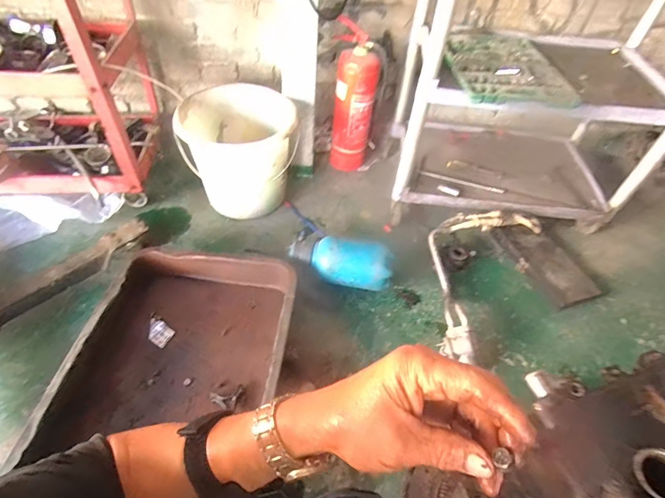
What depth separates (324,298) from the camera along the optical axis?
3.381 feet

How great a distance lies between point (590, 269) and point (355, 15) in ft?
3.510

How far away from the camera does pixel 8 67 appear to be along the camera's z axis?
2.994 ft

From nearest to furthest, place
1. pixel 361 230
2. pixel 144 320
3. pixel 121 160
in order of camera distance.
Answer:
pixel 144 320
pixel 121 160
pixel 361 230

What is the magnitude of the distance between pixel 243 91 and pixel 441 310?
34.64 inches

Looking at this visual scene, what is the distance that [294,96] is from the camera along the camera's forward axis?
115.6cm

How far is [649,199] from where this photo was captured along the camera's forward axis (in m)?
1.483

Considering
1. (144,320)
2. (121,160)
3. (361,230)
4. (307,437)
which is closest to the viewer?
(307,437)

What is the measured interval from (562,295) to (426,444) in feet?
3.396

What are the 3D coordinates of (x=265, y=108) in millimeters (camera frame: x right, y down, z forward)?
(-218, -459, 1258)

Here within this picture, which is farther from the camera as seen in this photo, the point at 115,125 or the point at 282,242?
the point at 282,242

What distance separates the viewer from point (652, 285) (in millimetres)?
1125

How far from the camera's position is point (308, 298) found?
103.2 centimetres

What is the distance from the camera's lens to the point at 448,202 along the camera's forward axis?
3.881 feet

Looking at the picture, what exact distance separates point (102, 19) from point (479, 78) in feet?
3.484

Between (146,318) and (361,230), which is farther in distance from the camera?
(361,230)

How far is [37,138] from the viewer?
121.9 cm

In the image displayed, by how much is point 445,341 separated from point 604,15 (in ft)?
3.875

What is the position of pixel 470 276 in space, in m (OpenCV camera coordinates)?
(0.409, 0.080, 1.146)

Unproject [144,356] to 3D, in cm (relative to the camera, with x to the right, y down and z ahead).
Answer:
(-43.8, 25.1, 89.9)

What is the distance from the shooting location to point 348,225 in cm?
124.7

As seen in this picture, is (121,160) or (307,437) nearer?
(307,437)

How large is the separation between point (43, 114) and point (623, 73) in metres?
1.776
